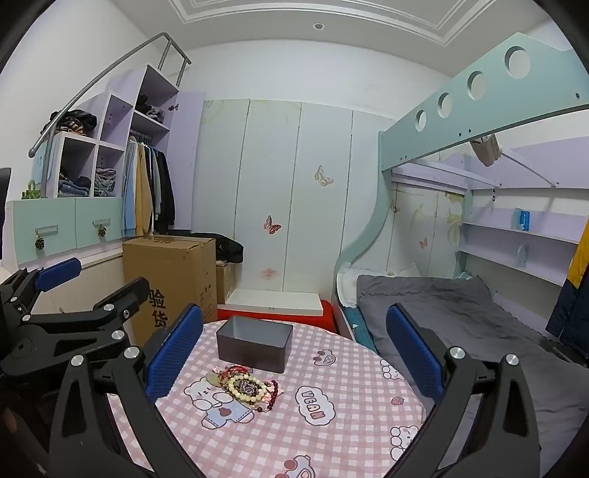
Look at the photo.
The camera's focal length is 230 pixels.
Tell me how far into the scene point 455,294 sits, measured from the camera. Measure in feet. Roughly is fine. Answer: approximately 4 ft
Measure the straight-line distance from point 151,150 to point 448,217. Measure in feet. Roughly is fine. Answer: approximately 8 ft
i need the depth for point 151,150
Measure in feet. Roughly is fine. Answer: approximately 4 ft
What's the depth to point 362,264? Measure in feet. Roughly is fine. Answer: approximately 5 ft
